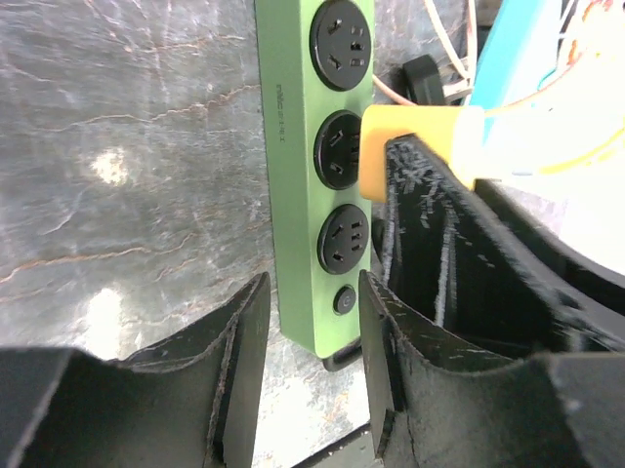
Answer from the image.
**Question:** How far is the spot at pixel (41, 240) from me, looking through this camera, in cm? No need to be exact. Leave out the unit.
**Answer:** 13

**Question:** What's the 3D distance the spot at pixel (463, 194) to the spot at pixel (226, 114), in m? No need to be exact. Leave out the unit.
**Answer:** 0.10

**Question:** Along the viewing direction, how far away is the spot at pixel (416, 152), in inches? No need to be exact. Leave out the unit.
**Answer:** 6

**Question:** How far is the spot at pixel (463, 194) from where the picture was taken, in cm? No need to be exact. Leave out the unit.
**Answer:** 13

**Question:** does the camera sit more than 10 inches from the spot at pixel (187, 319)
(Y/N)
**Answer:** N

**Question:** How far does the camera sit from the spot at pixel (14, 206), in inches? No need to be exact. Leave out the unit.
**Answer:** 5

